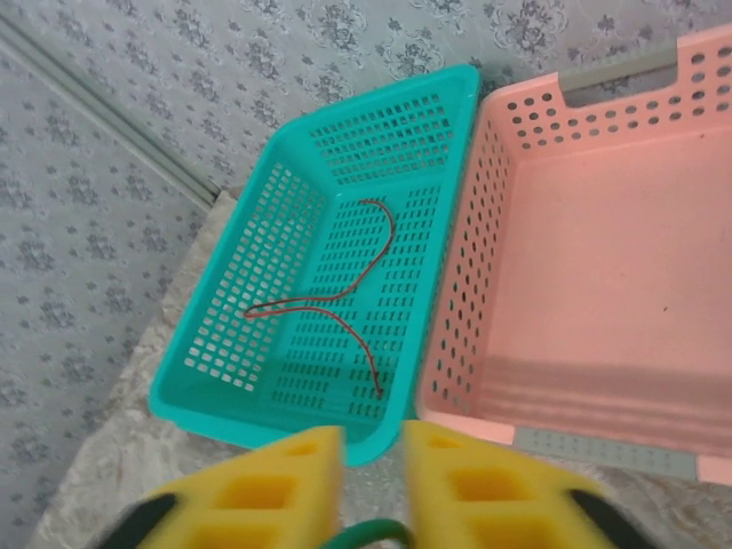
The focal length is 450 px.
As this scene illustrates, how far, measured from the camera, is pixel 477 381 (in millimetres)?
341

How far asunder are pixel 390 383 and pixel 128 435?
37.4cm

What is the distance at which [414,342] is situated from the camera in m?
0.27

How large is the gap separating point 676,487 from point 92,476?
0.61 metres

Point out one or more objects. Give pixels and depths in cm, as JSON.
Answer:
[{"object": "teal basket", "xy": [240, 286], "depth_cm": 46.6}]

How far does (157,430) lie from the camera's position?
529 mm

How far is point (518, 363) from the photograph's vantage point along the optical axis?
1.110 feet

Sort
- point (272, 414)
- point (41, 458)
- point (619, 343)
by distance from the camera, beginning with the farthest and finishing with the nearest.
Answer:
point (41, 458) → point (272, 414) → point (619, 343)

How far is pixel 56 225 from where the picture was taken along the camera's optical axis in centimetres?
63.3

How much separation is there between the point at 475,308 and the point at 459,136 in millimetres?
135

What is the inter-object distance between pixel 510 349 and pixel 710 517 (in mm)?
149

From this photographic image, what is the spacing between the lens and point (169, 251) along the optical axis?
30.45 inches

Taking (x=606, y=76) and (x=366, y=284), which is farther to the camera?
(x=366, y=284)

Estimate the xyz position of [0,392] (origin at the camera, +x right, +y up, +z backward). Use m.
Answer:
(-0.481, -0.155, -0.580)

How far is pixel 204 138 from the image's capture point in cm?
69.0

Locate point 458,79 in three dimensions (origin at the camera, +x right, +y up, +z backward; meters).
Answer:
(0.081, 0.176, -0.399)

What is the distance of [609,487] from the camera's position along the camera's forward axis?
0.27m

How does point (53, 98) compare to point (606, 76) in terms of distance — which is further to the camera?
point (53, 98)
